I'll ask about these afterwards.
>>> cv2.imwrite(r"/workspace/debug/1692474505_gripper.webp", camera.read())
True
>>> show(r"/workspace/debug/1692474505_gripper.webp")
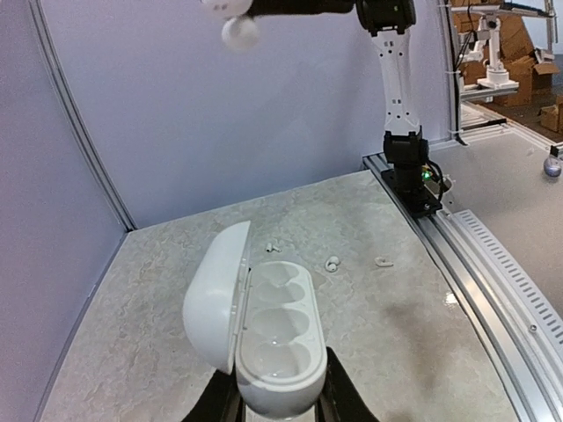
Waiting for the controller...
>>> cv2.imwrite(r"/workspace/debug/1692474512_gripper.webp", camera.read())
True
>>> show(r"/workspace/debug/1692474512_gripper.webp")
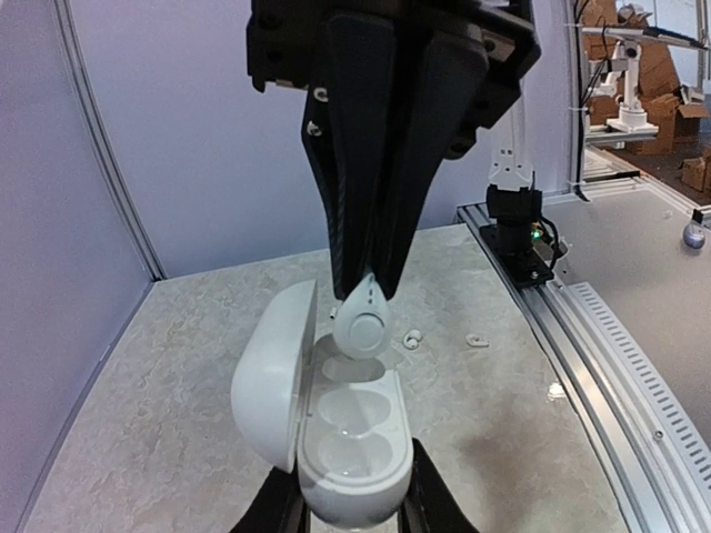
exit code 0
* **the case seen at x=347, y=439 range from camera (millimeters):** 73
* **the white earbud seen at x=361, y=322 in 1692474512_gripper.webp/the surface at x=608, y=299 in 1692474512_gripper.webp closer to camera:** white earbud seen at x=361, y=322 in 1692474512_gripper.webp
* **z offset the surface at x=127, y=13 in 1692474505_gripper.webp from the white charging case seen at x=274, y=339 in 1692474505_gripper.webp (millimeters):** 493
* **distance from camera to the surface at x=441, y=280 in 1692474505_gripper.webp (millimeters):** 399
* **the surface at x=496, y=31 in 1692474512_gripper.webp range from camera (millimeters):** 107
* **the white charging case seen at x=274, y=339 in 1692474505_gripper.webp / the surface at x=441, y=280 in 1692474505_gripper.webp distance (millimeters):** 410
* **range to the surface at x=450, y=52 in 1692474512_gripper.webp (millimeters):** 91
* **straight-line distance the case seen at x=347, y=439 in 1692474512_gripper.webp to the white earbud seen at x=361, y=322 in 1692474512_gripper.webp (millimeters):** 31
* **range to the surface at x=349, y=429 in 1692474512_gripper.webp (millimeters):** 76
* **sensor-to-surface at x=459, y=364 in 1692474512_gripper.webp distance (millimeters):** 447
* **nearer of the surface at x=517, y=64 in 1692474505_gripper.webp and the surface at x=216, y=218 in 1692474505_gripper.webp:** surface at x=216, y=218 in 1692474505_gripper.webp
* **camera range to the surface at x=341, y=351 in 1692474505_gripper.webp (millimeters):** 356
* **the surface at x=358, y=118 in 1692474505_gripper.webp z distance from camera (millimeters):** 741
